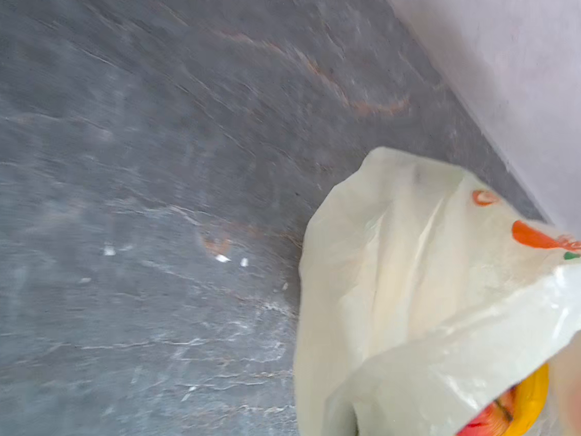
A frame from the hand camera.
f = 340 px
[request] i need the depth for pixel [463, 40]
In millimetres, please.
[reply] 347 millimetres
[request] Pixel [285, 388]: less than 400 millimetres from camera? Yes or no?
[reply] Yes
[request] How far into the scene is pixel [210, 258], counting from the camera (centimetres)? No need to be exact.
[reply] 23 centimetres
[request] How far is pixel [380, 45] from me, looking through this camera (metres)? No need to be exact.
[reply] 0.32 metres
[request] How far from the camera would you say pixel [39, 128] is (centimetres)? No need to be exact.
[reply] 20 centimetres
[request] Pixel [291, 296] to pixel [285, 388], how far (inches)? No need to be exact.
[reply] 2 inches
